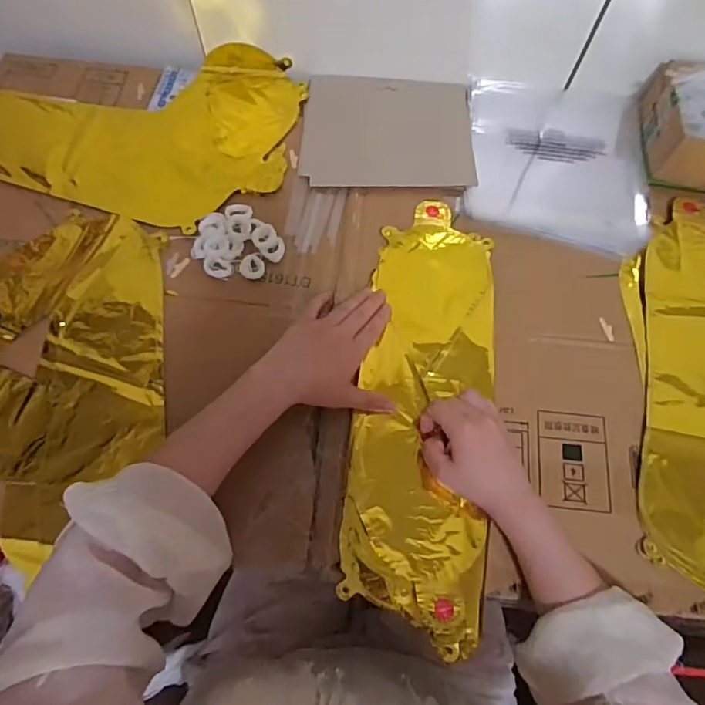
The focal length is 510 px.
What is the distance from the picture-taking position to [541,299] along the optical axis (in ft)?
1.808

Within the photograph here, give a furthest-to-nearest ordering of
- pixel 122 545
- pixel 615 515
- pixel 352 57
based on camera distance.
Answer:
pixel 352 57 > pixel 615 515 > pixel 122 545

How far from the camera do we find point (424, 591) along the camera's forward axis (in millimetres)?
431

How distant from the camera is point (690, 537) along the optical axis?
462 mm

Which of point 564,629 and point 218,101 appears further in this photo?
point 218,101

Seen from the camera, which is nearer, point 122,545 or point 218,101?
point 122,545

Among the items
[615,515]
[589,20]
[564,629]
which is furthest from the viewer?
[589,20]

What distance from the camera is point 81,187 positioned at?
582 mm

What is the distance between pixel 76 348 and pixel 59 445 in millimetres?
98

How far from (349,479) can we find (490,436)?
13.4cm

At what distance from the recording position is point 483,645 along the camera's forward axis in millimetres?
561

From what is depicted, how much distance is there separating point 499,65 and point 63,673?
75.7 centimetres

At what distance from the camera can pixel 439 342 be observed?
517 mm

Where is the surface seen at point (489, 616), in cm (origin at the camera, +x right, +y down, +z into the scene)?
(15.6, 30.0, 57.9)

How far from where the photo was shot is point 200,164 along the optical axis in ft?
1.964

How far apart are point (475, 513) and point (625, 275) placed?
0.312 metres

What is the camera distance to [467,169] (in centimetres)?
60.4

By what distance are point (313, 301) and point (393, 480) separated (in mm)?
199

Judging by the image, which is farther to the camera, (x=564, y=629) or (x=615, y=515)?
(x=615, y=515)

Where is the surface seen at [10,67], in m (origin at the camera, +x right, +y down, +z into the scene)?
(-0.451, -0.376, 0.672)

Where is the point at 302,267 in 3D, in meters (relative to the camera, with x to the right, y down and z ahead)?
(-0.054, -0.092, 0.551)

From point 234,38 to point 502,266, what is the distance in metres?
0.427

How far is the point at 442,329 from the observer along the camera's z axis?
1.719 ft
